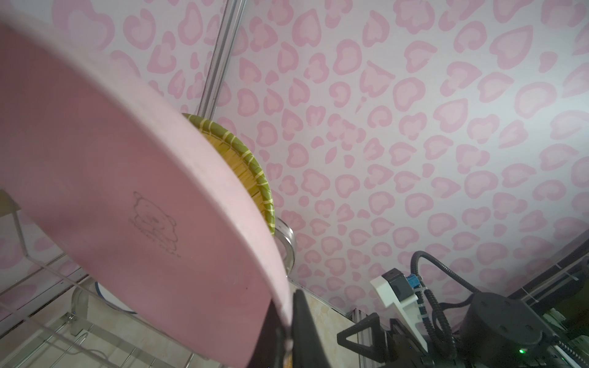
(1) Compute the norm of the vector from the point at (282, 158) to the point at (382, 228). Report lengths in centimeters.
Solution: 36.7 centimeters
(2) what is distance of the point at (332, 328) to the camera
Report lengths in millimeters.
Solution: 632 millimeters
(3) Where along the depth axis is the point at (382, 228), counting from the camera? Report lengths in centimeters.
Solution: 63.3 centimeters
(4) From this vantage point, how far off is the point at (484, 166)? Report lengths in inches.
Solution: 20.3 inches
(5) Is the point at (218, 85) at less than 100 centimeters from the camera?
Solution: yes
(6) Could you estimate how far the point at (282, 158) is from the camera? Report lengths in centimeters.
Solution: 62.7 centimeters
